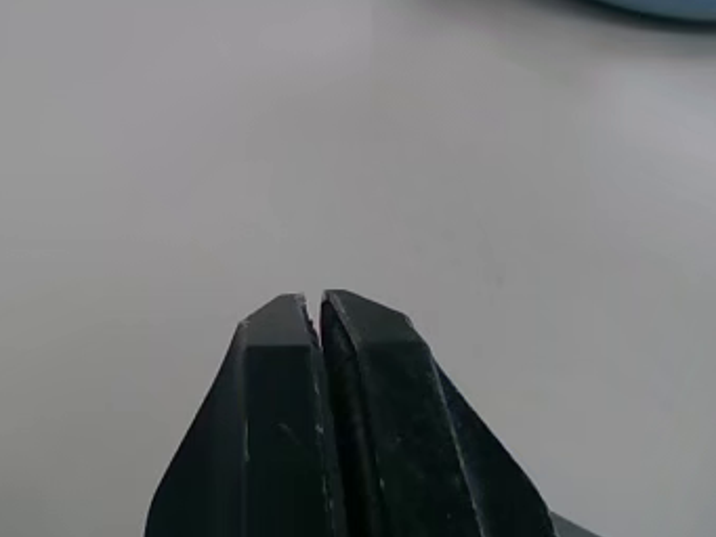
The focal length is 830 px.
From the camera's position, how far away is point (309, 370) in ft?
0.251

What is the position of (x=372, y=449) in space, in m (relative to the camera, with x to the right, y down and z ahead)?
(0.001, 0.015, 0.068)

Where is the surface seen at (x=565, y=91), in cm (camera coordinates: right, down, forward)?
(8.4, -7.3, 35.1)

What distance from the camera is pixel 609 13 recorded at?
1.369 ft

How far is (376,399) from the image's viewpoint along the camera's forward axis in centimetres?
7.3

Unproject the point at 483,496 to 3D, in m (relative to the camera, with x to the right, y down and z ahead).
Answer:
(0.010, 0.018, 0.068)

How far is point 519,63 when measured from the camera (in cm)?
36.2

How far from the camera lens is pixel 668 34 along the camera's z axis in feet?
1.339

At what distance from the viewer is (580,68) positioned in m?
0.369

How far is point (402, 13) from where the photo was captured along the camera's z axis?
37.9cm

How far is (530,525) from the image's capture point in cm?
6.7

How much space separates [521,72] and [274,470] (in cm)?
31.7

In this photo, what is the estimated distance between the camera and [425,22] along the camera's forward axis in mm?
378
